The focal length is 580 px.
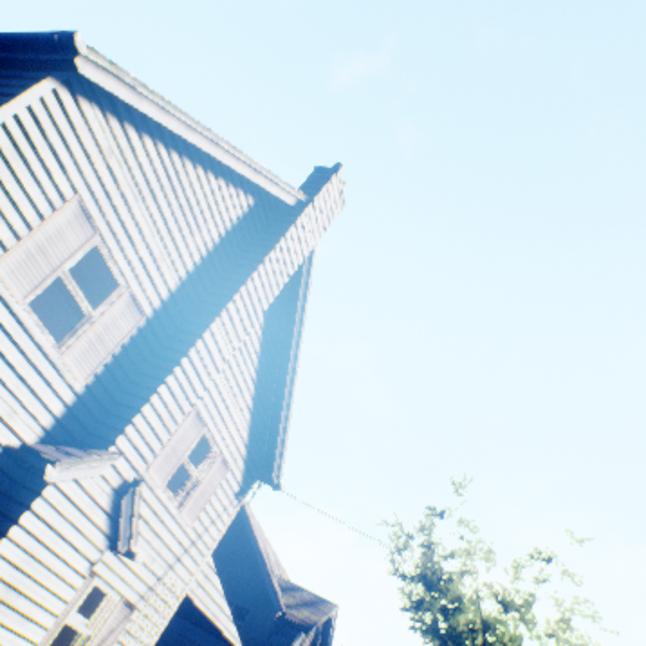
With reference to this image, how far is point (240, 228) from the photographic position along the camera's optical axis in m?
11.8

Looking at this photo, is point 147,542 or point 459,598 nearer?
point 147,542

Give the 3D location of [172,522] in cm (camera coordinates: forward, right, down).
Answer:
(1180, -319, 420)

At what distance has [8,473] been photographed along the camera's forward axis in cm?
809

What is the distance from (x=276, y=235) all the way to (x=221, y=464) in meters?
5.28

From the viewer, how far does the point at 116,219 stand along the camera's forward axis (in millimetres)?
8946

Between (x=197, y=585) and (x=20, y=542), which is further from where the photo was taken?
(x=197, y=585)

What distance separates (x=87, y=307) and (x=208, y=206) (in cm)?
314

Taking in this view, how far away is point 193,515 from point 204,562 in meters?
1.63

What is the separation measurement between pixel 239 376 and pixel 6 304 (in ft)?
19.5

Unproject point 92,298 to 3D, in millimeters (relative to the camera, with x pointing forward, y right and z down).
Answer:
(11882, -4785, -478)

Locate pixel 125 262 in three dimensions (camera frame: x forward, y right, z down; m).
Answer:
(9.28, -3.20, -0.95)

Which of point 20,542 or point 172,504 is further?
point 172,504

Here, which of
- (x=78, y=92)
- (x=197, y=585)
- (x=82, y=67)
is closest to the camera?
(x=82, y=67)

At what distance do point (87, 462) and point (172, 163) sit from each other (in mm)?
5018

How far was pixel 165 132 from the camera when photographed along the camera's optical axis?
949 cm

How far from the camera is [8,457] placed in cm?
804

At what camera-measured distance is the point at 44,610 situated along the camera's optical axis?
840cm

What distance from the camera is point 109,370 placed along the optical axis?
9418mm

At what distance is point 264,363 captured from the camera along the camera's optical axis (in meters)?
13.7

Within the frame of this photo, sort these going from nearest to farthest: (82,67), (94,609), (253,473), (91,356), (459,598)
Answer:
1. (82,67)
2. (91,356)
3. (94,609)
4. (253,473)
5. (459,598)

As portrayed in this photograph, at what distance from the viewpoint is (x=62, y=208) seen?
316 inches

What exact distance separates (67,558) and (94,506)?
33.4 inches
